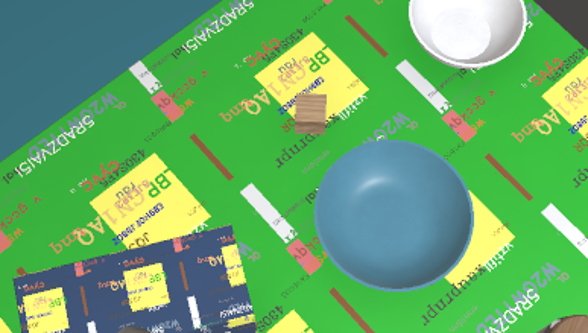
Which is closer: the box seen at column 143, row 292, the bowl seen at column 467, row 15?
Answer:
The box is closer.
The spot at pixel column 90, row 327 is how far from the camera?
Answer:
The camera is 57.6 cm from the spot at pixel column 90, row 327.
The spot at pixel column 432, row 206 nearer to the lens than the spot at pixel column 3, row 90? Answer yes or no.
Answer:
Yes.
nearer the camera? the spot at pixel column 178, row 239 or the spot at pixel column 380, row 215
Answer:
The spot at pixel column 178, row 239 is the nearer one.
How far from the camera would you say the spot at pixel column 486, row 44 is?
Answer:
Around 89.6 cm.
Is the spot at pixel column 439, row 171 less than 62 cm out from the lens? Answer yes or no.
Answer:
No.
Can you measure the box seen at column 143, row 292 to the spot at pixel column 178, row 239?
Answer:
Roughly 4.5 cm.
